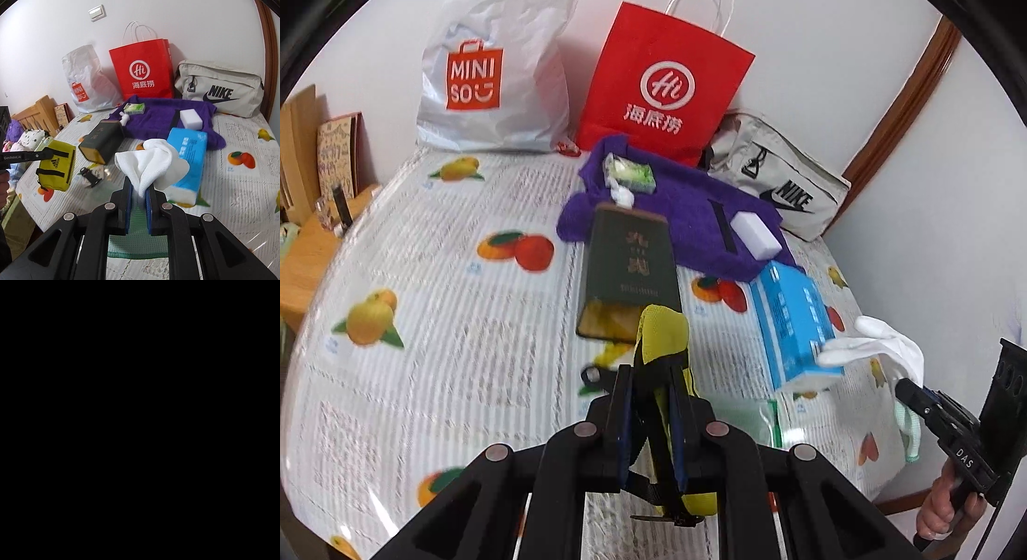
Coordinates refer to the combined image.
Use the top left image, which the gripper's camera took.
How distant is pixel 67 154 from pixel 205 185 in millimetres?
297

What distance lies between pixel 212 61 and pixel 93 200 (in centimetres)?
66.5

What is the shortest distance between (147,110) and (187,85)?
0.611 ft

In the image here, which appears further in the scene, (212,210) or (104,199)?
(104,199)

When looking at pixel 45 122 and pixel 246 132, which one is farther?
pixel 45 122

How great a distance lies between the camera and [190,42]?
1.422 ft

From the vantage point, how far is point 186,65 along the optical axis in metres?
0.421

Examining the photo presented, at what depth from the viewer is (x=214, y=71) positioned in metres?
0.375

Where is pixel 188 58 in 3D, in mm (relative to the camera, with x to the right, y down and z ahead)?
(217, -370, 488)

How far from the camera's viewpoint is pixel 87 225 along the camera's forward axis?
0.197 ft

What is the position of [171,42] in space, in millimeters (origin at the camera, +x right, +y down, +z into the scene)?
(140, -436, 462)

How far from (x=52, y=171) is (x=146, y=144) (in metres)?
0.199

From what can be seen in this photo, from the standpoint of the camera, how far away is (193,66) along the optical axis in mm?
407

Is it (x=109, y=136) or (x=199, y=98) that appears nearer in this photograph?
(x=109, y=136)

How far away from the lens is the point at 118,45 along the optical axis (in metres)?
0.530

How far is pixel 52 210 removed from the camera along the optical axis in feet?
0.827

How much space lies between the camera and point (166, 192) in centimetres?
22.0
